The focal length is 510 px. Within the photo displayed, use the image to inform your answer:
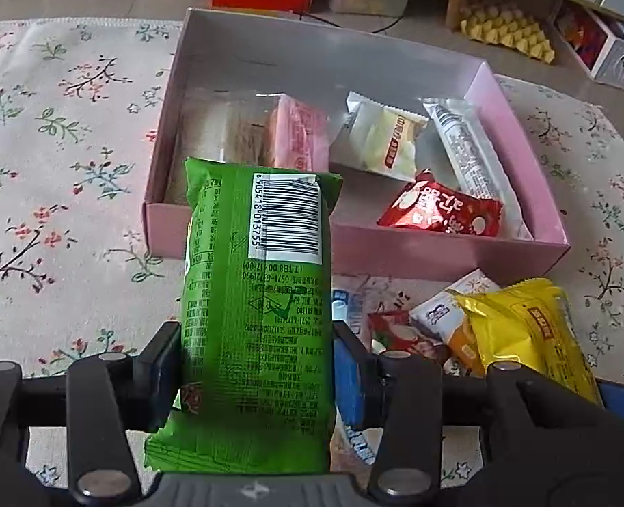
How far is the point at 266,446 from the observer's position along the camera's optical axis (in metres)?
0.121

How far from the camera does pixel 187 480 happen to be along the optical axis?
0.204ft

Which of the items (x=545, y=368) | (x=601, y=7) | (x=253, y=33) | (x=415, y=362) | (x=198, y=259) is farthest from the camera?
(x=601, y=7)

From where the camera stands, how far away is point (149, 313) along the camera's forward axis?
253 millimetres

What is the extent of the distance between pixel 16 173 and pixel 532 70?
1.245 metres

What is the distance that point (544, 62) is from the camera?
1.220m

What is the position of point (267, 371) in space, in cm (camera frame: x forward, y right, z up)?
(12.8, -1.1, -3.0)

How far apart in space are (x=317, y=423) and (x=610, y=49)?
4.787ft

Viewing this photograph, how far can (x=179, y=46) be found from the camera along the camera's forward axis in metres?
0.313

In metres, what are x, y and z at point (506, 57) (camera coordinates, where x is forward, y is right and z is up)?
(1.171, 0.509, 0.487)

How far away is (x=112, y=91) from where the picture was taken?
34.1 cm

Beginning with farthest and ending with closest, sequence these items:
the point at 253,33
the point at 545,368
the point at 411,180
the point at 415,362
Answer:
the point at 253,33 → the point at 411,180 → the point at 545,368 → the point at 415,362

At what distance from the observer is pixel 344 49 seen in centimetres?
38.6

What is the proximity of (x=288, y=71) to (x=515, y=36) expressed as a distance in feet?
3.511

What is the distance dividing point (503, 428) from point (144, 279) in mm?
223

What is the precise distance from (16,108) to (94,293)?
0.169 metres

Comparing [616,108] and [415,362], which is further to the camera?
[616,108]

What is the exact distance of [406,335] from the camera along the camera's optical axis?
24.7cm

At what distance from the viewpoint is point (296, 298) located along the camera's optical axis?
0.137 meters

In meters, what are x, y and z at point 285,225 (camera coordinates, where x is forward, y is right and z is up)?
(0.146, -0.008, 0.008)

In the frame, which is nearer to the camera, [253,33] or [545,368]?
[545,368]

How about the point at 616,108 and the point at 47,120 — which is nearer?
the point at 47,120
